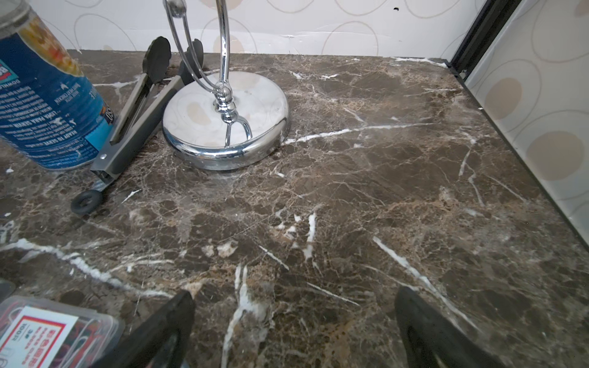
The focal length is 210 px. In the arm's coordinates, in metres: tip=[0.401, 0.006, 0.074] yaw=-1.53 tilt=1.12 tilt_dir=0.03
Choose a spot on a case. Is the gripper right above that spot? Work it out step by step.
Case: at (54, 331)
Spot straight below the gripper: (293, 317)
Error right in the image ~ -0.138 m
Error up in the image ~ -0.010 m
Image right, in the arm's axes = (cos(yaw), sin(yaw)) = (cos(-1.53), sin(-1.53)) = (0.041, -0.999)
Image up, in the arm's axes = (-sin(yaw), cos(yaw)) = (0.999, 0.041)
Move = error right * image right + error up * image up = -0.138 * (0.041, -0.999) + (-0.010) * (0.999, 0.041) = (-0.016, 0.137) m
Target = tip + move = (0.401, 0.006) + (-0.016, 0.137) = (0.385, 0.143) m
Distance to move = sqrt((-0.016)**2 + 0.137**2) = 0.138 m
Lined up (within 0.02 m)? 0.138 >= 0.02, so no
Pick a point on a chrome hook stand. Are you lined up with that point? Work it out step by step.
Chrome hook stand: at (226, 117)
Spot straight below the gripper: (293, 317)
Error right in the image ~ -0.076 m
Error up in the image ~ 0.172 m
Image right, in the arm's axes = (cos(yaw), sin(yaw)) = (cos(-1.53), sin(-1.53)) = (0.041, -0.999)
Image up, in the arm's axes = (-sin(yaw), cos(yaw)) = (0.999, 0.041)
Move = error right * image right + error up * image up = -0.076 * (0.041, -0.999) + 0.172 * (0.999, 0.041) = (0.169, 0.083) m
Target = tip + move = (0.401, 0.006) + (0.169, 0.083) = (0.570, 0.089) m
Distance to move = sqrt(0.169**2 + 0.083**2) = 0.188 m
Lined up (within 0.02 m)? 0.188 >= 0.02, so no
